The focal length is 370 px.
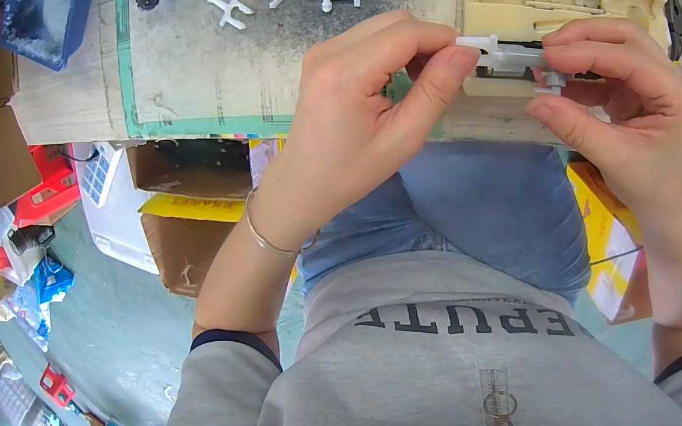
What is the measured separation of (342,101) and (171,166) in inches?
30.77

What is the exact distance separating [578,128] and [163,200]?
0.794 meters

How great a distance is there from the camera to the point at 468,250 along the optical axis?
0.336m

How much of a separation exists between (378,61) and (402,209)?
27.2 cm

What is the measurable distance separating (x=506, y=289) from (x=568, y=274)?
0.080 m

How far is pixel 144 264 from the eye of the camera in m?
0.943

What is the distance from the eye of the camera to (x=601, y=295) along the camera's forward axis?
2.144ft

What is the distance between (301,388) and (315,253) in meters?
0.224

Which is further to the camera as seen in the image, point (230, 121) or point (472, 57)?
point (230, 121)

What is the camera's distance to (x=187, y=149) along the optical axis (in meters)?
0.781

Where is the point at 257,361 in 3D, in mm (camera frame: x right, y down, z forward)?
(-68, 111, 259)

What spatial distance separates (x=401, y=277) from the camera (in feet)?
1.097

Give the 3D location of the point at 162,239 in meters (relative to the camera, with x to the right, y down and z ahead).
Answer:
(-0.423, 0.071, 0.795)

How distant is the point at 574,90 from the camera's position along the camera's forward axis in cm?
14.9

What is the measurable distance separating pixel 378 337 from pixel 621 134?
181 millimetres

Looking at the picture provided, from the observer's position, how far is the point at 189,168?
81.5 centimetres

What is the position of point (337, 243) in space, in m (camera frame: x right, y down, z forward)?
(-0.005, 0.032, 0.402)

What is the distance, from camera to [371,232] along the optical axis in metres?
0.392

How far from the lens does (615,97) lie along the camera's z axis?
144 millimetres
